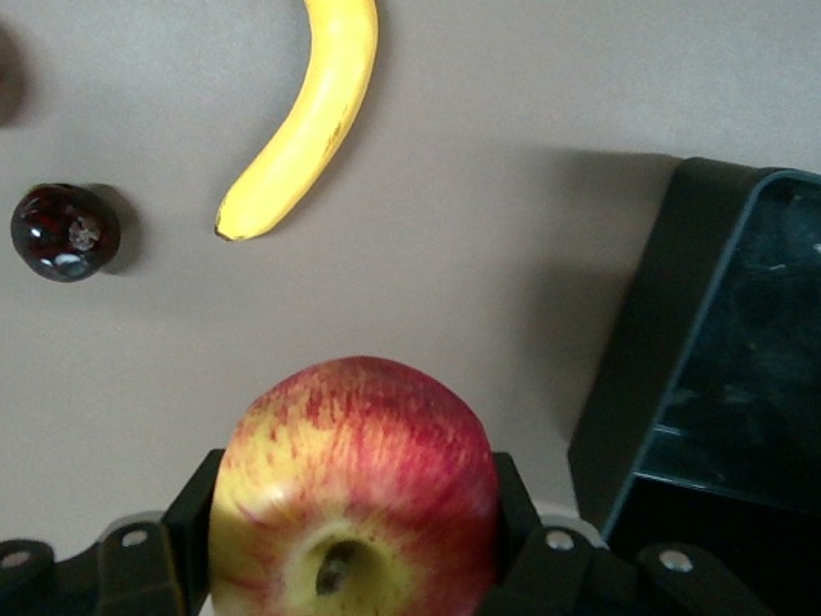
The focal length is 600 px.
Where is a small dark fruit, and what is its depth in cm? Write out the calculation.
Position in the image: (65, 230)
Endpoints: (27, 195), (100, 268)
Span in pixels = √((100 - 27)² + (268 - 195)²) = 103 px
Real span ≈ 5.9 cm
Depth = focal length · real span / span in pixels = 600 · 5.9 / 103 = 34.4 cm
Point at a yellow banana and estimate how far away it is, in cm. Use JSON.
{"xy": [309, 79], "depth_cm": 33.6}
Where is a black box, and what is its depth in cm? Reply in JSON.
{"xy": [668, 341], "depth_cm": 29.4}
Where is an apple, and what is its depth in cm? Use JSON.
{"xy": [355, 490], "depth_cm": 12.3}
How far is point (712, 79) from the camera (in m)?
0.356
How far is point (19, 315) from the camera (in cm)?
42.7
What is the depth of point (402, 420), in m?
0.131
